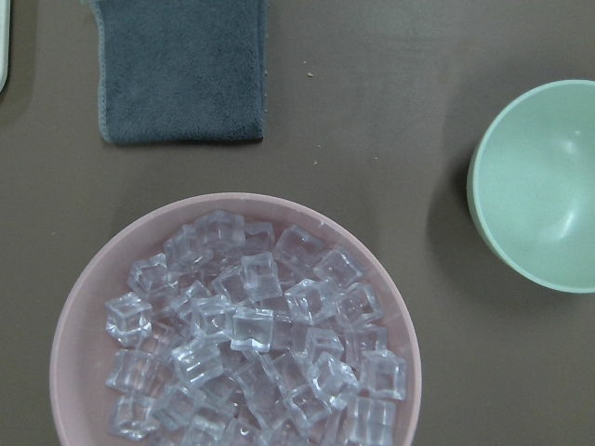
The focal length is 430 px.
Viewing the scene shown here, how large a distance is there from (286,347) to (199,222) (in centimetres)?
9.7

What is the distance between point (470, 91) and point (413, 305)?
16.9 centimetres

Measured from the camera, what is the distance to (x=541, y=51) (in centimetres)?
32.8

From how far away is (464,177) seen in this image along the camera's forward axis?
32.7cm

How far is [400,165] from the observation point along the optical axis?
32.8 cm

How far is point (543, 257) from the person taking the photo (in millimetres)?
309

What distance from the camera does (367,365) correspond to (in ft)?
0.828

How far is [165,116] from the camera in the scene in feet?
1.052

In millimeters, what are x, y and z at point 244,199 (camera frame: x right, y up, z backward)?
(-30, 12, -236)

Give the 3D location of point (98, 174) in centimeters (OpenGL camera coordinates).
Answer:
(-15.5, 3.7, -33.3)

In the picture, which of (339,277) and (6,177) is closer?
(339,277)

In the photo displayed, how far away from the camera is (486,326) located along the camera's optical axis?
1.062 feet

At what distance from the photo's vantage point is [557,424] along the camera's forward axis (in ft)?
1.053

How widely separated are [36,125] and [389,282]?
0.964 feet

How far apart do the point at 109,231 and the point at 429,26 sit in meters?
0.294

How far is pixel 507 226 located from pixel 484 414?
0.143 metres

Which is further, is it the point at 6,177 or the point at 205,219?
the point at 6,177

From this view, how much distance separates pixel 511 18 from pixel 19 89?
38.6 cm

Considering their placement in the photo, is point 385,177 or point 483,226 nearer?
point 483,226

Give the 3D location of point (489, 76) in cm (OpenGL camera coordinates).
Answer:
(14.6, 11.1, -32.8)

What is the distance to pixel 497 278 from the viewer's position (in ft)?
1.065
